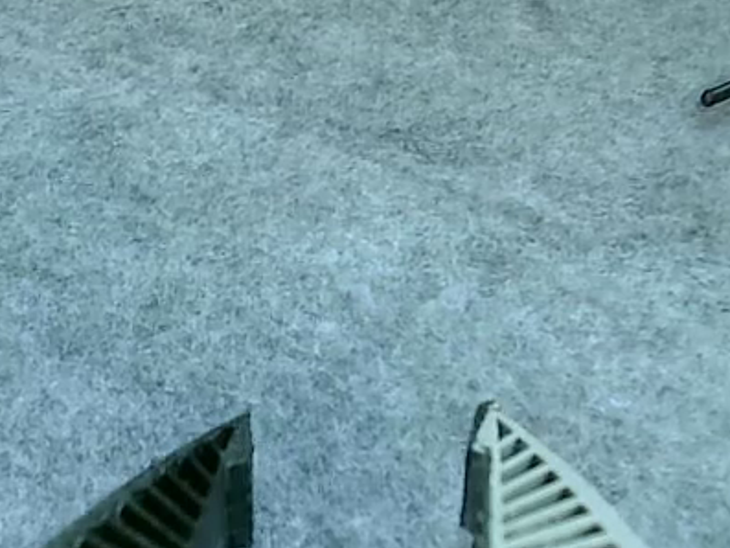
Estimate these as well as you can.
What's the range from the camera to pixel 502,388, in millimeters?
171 millimeters
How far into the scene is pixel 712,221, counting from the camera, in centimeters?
18.7 centimeters
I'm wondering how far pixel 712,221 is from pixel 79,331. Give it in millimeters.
142 millimeters
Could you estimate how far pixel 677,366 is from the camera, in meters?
0.171 meters
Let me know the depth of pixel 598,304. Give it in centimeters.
17.9 centimeters
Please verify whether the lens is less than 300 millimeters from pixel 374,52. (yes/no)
Yes
